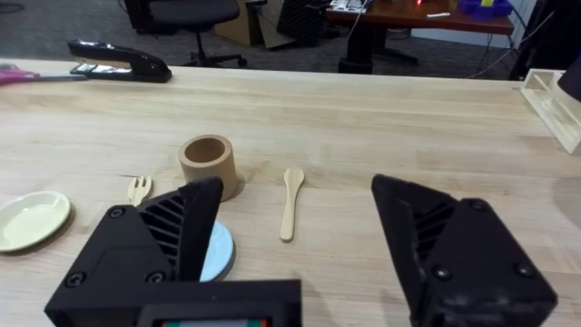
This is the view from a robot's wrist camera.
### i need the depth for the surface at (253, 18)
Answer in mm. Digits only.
2817

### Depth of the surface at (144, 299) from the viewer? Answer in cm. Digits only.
9.7

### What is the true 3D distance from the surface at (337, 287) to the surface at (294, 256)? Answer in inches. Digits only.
2.0

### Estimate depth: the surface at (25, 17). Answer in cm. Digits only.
347.3

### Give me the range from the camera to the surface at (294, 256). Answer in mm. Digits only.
328

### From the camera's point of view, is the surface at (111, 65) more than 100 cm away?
No.

